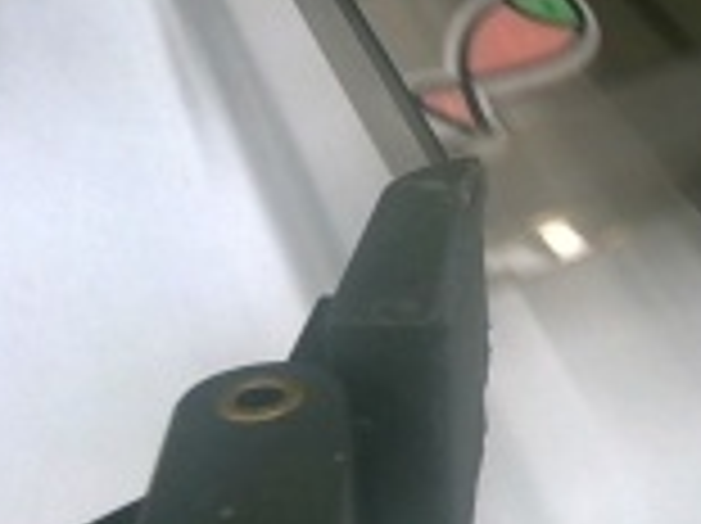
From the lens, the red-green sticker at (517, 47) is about 17.8 centimetres away.
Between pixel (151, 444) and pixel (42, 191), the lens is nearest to pixel (151, 444).
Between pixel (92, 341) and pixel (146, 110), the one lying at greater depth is pixel (146, 110).
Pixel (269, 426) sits 7.3 centimetres from the camera.
